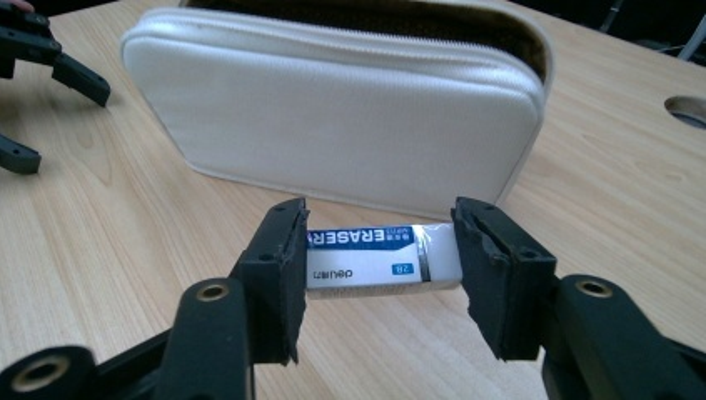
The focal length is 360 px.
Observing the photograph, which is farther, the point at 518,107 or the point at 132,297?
the point at 132,297

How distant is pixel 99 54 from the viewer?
353 mm

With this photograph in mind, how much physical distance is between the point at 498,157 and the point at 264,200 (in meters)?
0.14

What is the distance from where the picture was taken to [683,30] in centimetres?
175.1

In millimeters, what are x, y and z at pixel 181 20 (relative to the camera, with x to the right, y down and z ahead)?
(-76, -79, 159)

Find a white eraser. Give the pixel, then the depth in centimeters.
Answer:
(378,264), 9.5 centimeters

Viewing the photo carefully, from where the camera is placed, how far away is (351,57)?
145 mm

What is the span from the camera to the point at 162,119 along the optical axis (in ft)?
0.68

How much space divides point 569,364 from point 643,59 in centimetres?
41.5

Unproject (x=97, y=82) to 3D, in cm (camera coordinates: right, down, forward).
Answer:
(-19.8, -9.1, 27.9)

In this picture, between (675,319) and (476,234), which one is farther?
(675,319)

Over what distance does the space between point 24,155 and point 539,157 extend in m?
0.34

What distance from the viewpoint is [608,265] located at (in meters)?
0.20

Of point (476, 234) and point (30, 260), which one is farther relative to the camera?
point (30, 260)

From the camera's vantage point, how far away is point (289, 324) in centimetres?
7.4

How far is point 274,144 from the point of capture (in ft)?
0.65

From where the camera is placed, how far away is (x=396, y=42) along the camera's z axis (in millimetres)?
139

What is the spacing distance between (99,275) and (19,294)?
38mm
